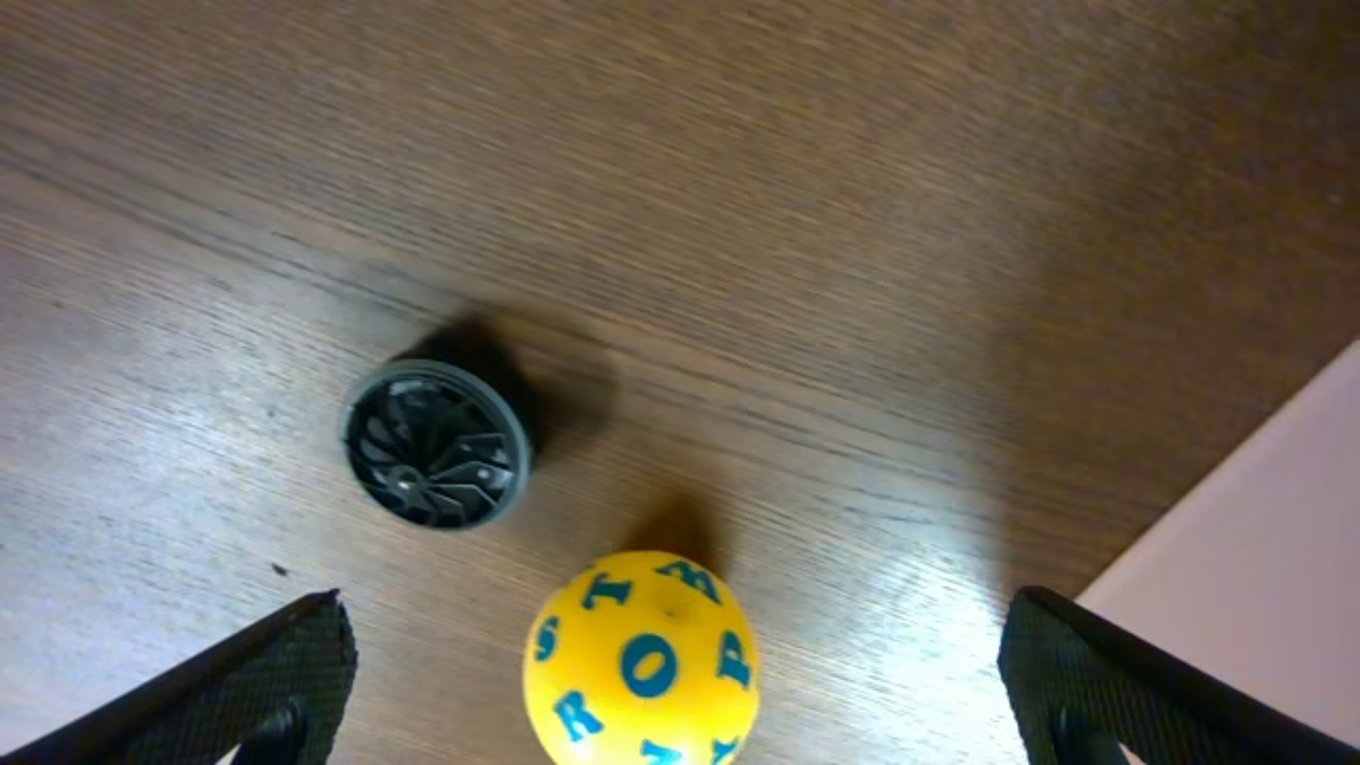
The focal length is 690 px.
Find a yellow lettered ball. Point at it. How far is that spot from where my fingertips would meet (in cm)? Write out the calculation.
Where the fingertips would meet: at (675, 628), depth ≈ 9.5 cm
Yellow lettered ball: at (636, 664), depth ≈ 16.5 cm
Ahead = object depth − fingertip depth = 16.5 − 9.5 = 7.0 cm
Right of the fingertips ≈ -1.0 cm
Down from the fingertips ≈ 3.3 cm
Total distance = √(ahead² + right² + down²) = √(7.0² + (-1.0)² + 3.3²) = 7.8 cm
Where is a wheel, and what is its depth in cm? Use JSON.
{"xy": [438, 443], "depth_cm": 18.1}
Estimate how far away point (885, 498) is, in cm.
20.1
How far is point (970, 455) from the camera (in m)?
0.19
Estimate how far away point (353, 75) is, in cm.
16.9
